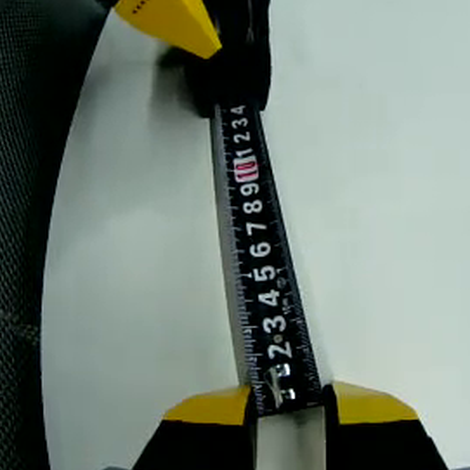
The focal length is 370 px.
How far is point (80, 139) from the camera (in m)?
0.19
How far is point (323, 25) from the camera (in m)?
0.24
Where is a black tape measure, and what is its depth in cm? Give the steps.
Position in the image: (262, 295)
Edge pixels: (225, 266), (288, 252)
Size in pixels = sqrt((288 - 225)**2 + (266 - 252)**2) = 65 px
True size ~ 2.5 cm
Depth = focal length * true size / size in pixels = 370 * 2.5 / 65 = 14.2 cm
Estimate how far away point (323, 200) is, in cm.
16.6
